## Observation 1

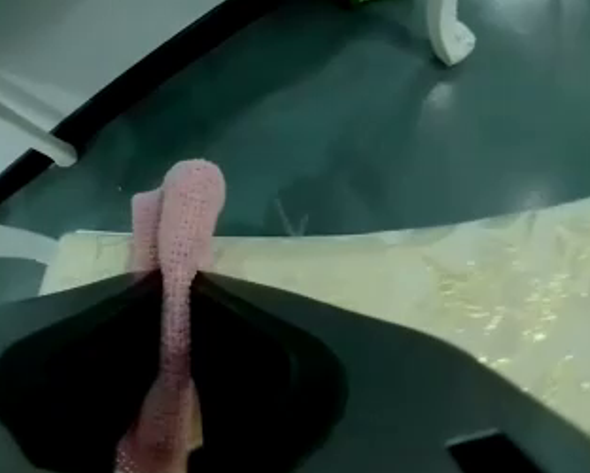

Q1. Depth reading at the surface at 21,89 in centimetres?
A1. 41.7 cm.

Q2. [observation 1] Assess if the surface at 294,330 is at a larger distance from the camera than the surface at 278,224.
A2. No.

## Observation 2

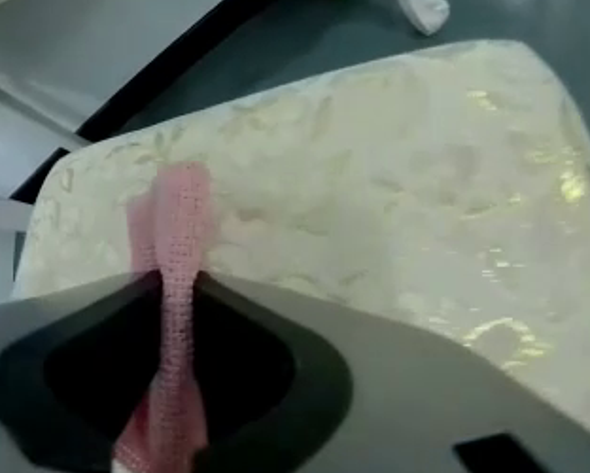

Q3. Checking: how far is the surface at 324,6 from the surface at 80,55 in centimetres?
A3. 68.5 cm.

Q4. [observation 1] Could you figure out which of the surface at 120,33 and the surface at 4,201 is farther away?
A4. The surface at 4,201.

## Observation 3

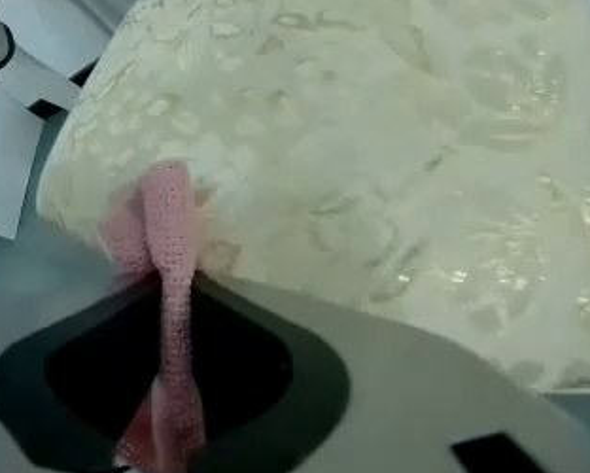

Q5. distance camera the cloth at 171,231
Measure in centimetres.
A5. 10.2 cm.

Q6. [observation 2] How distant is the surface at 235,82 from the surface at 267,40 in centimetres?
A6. 14.8 cm.

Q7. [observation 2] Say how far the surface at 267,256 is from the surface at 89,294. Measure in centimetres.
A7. 6.2 cm.

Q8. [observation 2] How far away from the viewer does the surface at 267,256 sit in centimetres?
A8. 10.8 cm.

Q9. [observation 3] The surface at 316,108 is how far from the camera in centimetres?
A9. 10.4 cm.

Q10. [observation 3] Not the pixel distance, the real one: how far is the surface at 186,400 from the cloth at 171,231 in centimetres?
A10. 6.9 cm.

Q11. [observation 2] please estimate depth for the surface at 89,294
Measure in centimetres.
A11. 7.8 cm.

